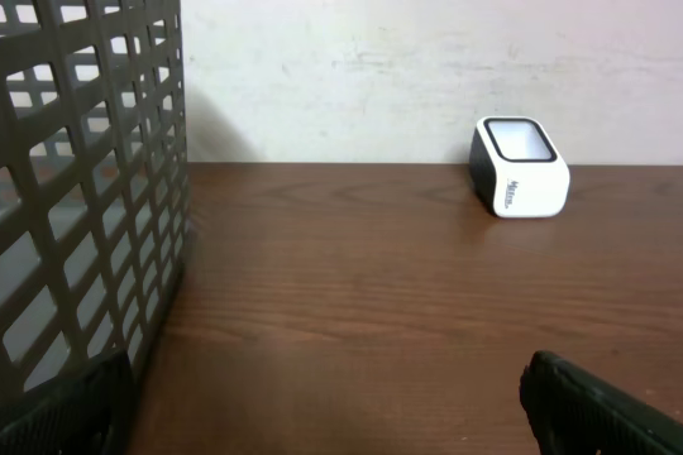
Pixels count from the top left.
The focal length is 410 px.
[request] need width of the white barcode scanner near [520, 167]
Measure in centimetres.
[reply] ~11.9 cm
